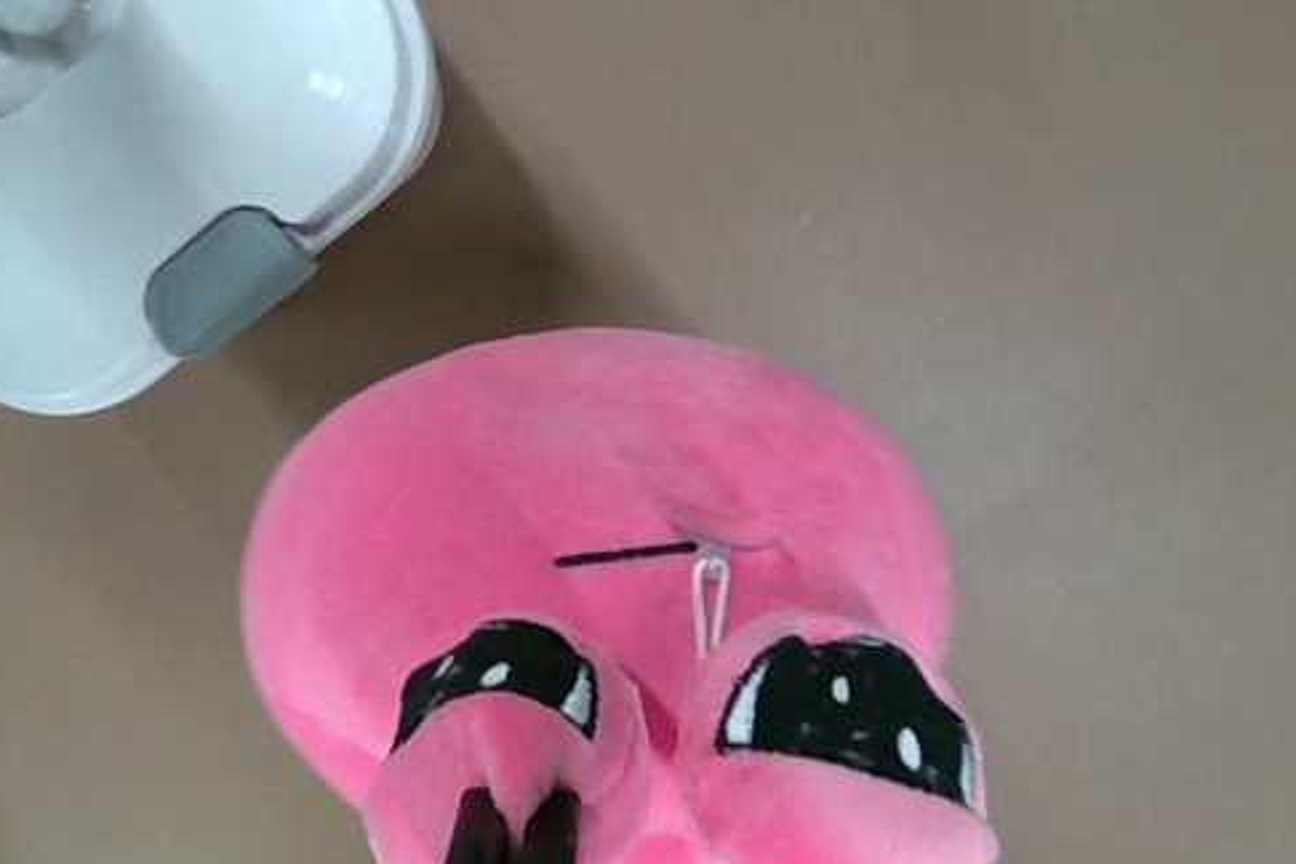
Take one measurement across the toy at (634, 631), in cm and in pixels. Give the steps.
Physical size ≈ 14.5 cm
Opposite edges: (245, 611), (942, 647)
Apparent size = √((942 - 245)² + (647 - 611)²) = 698 px
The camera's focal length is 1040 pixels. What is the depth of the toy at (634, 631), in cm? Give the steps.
Distance from the camera = focal length × physical size / apparent size = 1040 × 14.5 / 698 = 21.6 cm
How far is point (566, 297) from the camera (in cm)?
52.2
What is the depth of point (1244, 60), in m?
0.471
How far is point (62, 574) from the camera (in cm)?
58.1
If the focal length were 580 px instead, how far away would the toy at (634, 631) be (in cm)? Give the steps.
Distance from the camera = focal length × physical size / apparent size = 580 × 14.5 / 698 = 12.0 cm
